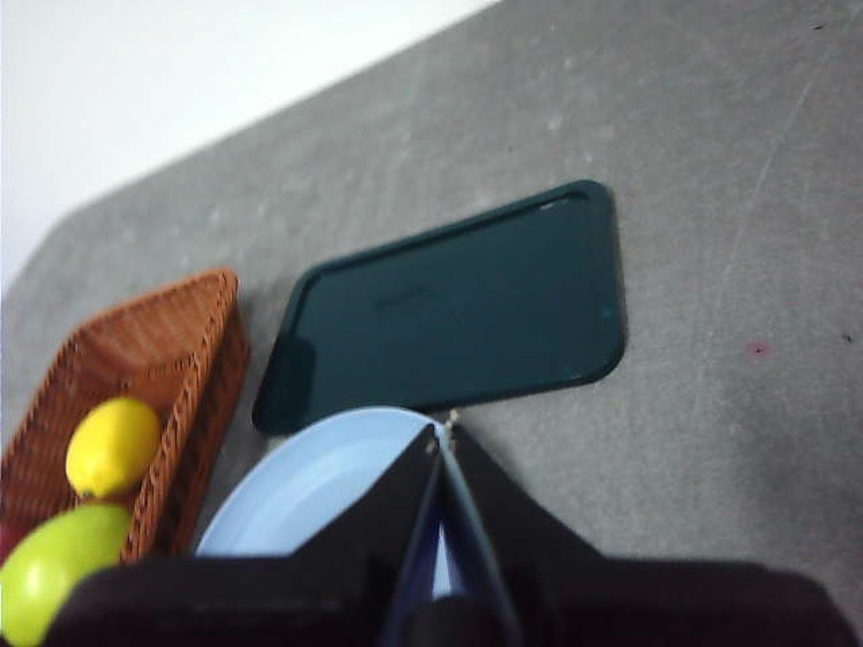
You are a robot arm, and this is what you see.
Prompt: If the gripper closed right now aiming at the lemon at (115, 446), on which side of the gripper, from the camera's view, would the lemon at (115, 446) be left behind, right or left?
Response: left

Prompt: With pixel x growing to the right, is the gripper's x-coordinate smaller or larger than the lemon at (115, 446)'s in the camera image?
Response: larger

